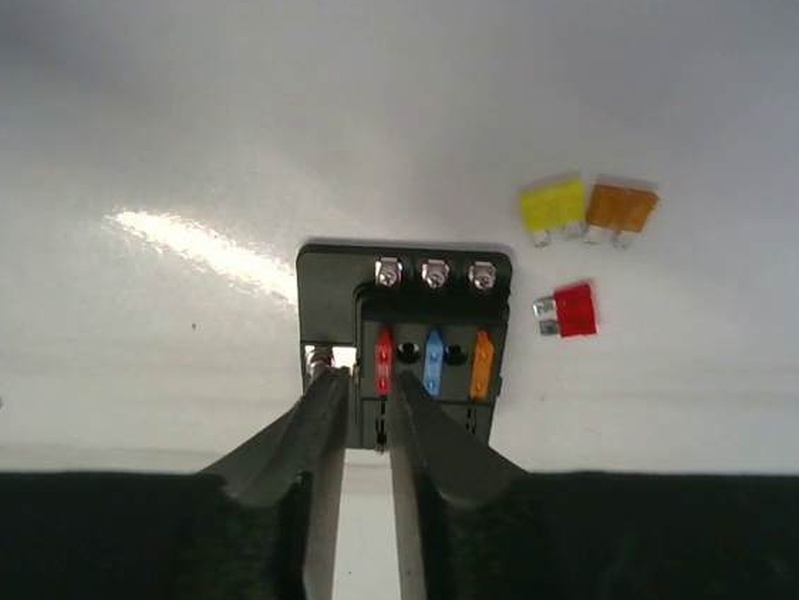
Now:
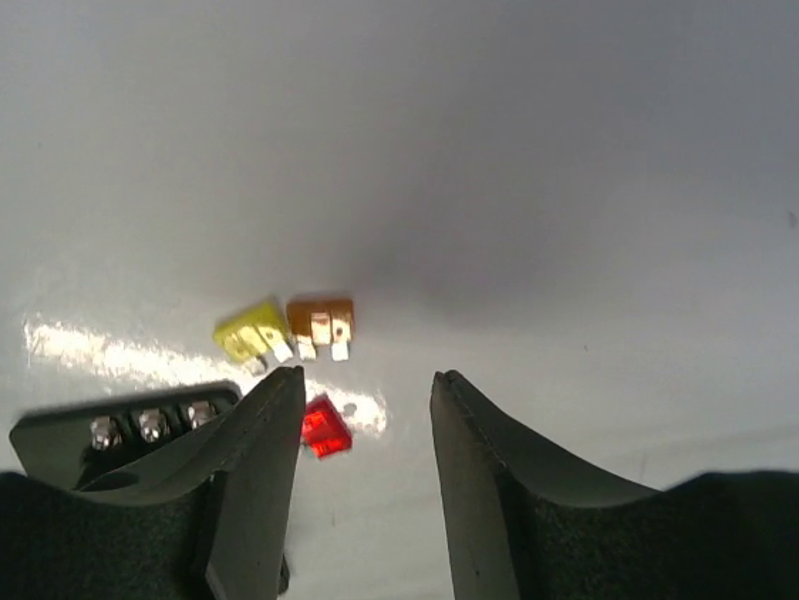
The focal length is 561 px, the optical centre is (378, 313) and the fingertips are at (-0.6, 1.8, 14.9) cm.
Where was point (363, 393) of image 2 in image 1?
[627, 286]
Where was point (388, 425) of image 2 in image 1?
[634, 323]
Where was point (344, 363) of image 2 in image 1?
[623, 252]
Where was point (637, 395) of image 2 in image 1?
out of view
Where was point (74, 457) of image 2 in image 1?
[350, 289]
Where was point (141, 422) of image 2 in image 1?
[423, 270]
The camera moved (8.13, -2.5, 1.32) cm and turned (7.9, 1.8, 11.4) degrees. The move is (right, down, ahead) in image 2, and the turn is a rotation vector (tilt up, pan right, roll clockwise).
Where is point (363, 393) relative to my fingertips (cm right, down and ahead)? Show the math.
In image 1: (627, 286)
Lens distortion: small
Without the rotation = (627, 286) rotated by (-7.9, -1.8, -11.4) degrees = (603, 317)
Shift in x = 603 - 363 = 240 px
Pixels from centre = 603 - 378 = 225 px
Depth = (focal length × move right - pixels from centre × move ahead) / shift = (561 × 8.13 - 225 × 1.32) / 240 = (4560.93 - 297) / 240 = 4263.93 / 240 = 17.8 cm
Right of the camera = (x - centre x) × depth / focal length = (363 - 378) × 17.8 / 561 = -0.5 cm
Down from the camera = (y - centre y) × depth / focal length = (393 - 313) × 17.8 / 561 = 2.5 cm
Offset = (right, down, depth) - fingertips = (-0.5, 2.5, 17.8) - (-0.6, 1.8, 14.9) = (0.1, 0.7, 2.9) cm
Is that point where the fingertips would close? no
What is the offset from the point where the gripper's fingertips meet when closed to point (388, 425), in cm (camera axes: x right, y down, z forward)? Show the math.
In image 1: (634, 323)
Lens distortion: small
Without the rotation = (634, 323) rotated by (-7.9, -1.8, -11.4) degrees = (619, 351)
Shift in x = 619 - 388 = 231 px
Pixels from centre = 619 - 378 = 241 px
Depth = (focal length × move right - pixels from centre × move ahead) / shift = (561 × 8.13 - 241 × 1.32) / 231 = (4560.93 - 318.12) / 231 = 4242.81 / 231 = 18.4 cm
Right of the camera = (x - centre x) × depth / focal length = (388 - 378) × 18.4 / 561 = 0.3 cm
Down from the camera = (y - centre y) × depth / focal length = (425 - 313) × 18.4 / 561 = 3.7 cm
Offset = (right, down, depth) - fingertips = (0.3, 3.7, 18.4) - (-0.6, 1.8, 14.9) = (0.9, 1.9, 3.5) cm
Is that point where the fingertips would close? no
